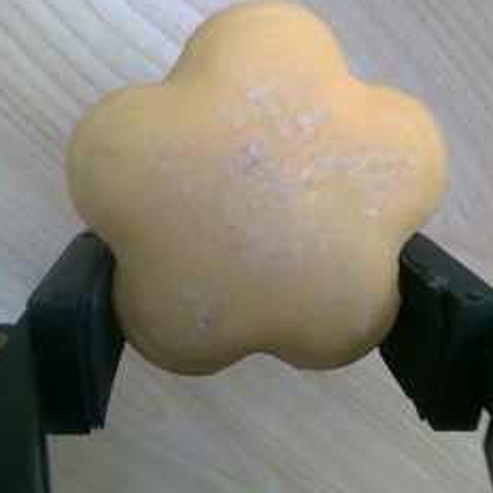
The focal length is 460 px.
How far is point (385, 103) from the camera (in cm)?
7.0
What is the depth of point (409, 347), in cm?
7.9
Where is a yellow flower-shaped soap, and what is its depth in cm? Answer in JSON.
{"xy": [256, 166], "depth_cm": 6.6}
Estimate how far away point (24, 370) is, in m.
0.060
